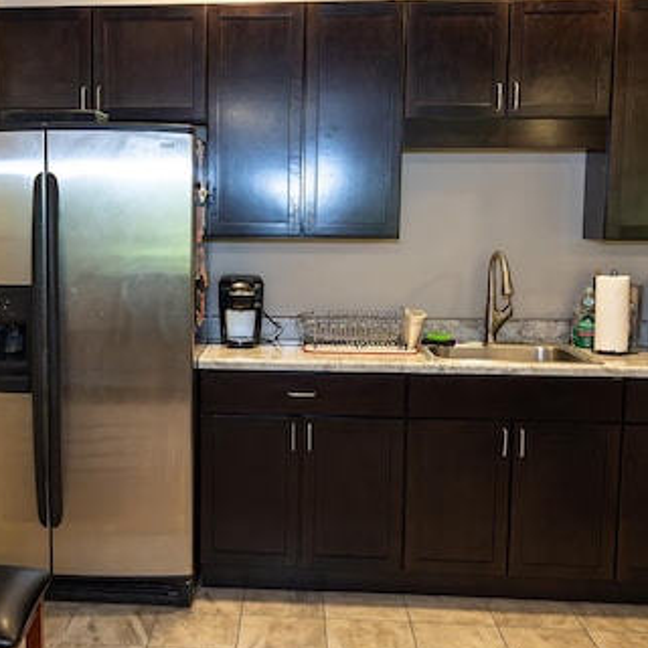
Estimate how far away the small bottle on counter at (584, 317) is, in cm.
381.1
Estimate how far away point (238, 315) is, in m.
3.732
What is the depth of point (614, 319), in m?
3.580
